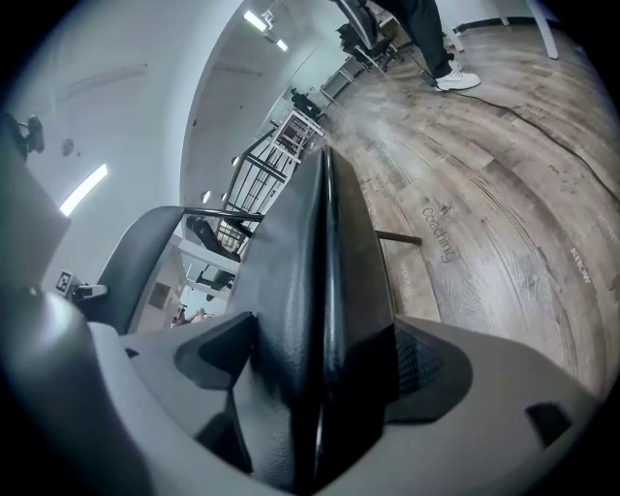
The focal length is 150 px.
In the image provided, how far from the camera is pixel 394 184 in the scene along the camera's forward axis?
594 mm

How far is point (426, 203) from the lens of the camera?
1.426 ft

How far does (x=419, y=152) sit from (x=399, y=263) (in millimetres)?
545

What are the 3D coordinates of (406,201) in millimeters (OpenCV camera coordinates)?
(379, -175, 513)

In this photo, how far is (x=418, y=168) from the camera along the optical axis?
0.512 metres

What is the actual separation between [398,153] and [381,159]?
0.119 m

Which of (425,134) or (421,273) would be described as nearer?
(421,273)

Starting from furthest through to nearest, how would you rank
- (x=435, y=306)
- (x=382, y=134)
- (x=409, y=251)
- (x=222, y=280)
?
(x=222, y=280) > (x=382, y=134) > (x=409, y=251) > (x=435, y=306)

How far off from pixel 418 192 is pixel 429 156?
20.3cm

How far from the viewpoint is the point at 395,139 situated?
699 millimetres

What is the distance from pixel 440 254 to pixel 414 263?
8.4 centimetres

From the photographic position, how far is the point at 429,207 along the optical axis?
421 millimetres

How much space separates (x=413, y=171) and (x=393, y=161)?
173 millimetres

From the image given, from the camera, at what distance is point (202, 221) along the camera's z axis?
5.034 feet

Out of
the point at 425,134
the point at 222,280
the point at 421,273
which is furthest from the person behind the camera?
the point at 222,280

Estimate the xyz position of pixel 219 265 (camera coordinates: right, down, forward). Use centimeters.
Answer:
(-43.5, 10.0, 62.4)

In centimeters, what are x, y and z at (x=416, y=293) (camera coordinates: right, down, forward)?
(30.5, 14.1, 36.2)

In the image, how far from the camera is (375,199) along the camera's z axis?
66.5 centimetres

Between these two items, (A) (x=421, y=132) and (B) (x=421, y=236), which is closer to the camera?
(B) (x=421, y=236)

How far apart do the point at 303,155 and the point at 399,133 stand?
110.90 inches

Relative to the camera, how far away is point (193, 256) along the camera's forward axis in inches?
22.58

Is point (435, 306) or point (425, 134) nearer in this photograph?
point (435, 306)

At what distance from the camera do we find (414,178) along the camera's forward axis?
0.513m
